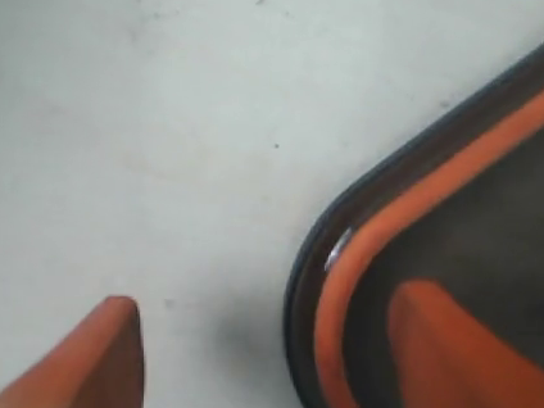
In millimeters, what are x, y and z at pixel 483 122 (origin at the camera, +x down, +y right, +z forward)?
(-19, 50, 150)

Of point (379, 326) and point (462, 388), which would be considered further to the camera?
point (379, 326)

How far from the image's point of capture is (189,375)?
155 mm

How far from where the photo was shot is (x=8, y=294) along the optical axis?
0.478 ft

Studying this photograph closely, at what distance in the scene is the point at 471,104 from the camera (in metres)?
0.152

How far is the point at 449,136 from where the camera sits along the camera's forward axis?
0.151 meters

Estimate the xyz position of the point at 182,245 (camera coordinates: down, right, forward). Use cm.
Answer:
(1.0, -2.1, 15.0)

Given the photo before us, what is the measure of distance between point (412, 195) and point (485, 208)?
0.024 metres

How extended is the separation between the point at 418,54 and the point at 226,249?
2.58 inches

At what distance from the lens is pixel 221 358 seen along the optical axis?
0.155 m

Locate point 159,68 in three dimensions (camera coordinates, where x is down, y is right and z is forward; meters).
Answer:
(-0.031, -0.026, 0.142)

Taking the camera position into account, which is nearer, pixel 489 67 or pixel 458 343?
pixel 458 343

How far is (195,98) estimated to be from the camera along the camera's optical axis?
5.69 inches

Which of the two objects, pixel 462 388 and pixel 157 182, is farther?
pixel 157 182

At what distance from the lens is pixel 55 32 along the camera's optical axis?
5.45 inches

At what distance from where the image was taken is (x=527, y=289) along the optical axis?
0.537ft

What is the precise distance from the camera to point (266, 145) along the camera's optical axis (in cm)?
14.9

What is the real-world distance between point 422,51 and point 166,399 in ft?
0.340

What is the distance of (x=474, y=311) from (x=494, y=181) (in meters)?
0.033

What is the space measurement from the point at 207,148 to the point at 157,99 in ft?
0.052

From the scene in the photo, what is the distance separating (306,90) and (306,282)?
0.045 metres
